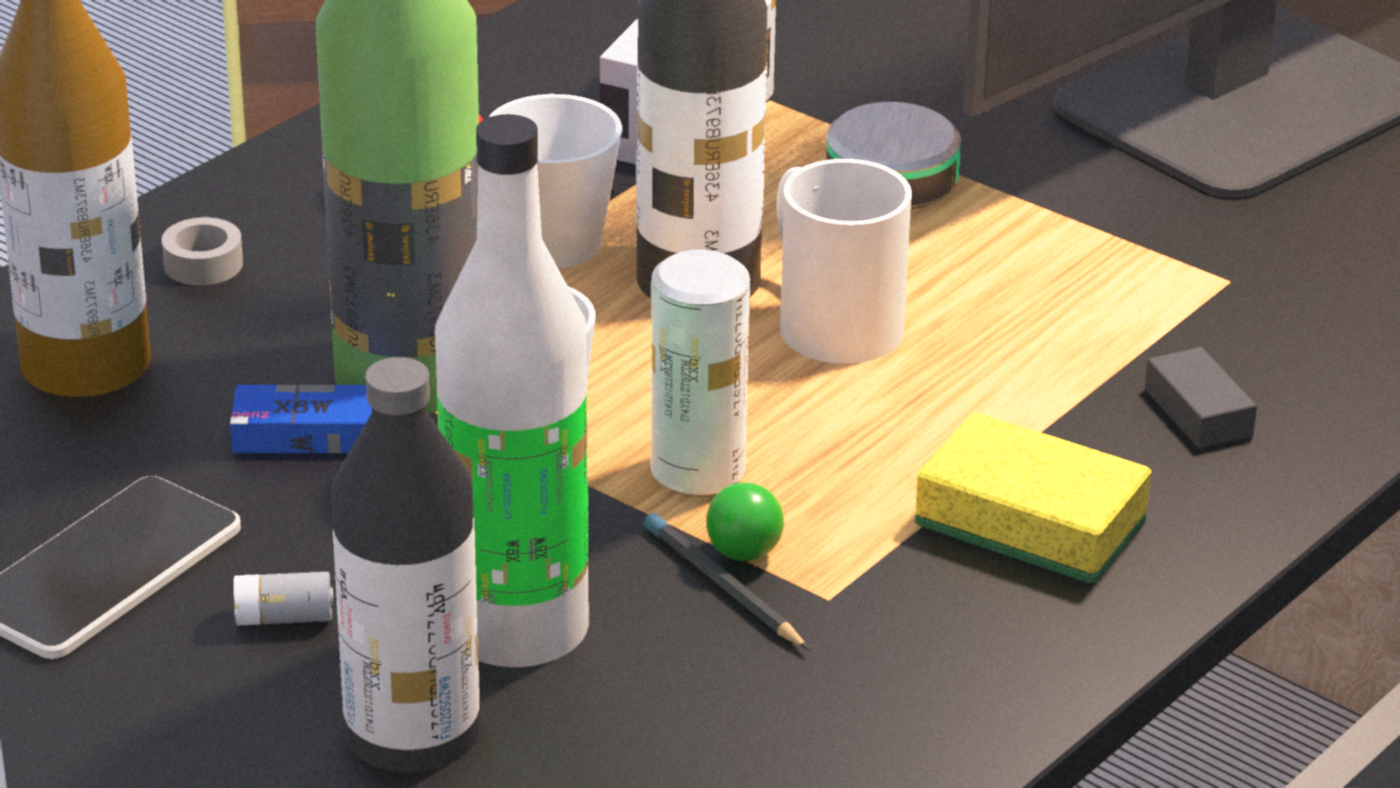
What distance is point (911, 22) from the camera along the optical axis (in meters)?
2.452

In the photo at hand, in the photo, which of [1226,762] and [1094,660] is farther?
[1226,762]

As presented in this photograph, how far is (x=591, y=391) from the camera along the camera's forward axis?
6.788 feet

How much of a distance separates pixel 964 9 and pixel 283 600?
0.815 m

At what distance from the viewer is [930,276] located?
217.8cm

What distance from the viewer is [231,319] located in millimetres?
2129

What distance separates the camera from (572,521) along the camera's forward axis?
71.75 inches

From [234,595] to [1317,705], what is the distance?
162.4 centimetres

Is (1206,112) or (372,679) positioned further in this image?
(1206,112)

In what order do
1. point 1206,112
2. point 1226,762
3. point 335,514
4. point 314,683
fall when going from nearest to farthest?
point 335,514 → point 314,683 → point 1206,112 → point 1226,762

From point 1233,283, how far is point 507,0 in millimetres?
1374

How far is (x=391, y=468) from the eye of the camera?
5.563 feet

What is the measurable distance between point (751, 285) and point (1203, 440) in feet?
0.984

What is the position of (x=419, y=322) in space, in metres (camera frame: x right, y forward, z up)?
(-0.159, 2.012, 0.040)

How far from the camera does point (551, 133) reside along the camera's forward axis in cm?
220.1

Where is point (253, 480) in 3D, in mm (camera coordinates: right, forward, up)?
(-250, 1992, -48)

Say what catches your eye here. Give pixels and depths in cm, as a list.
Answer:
- phone (108, 564): 191.1 cm
- box (298, 418): 200.5 cm

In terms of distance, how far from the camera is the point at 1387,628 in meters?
3.184
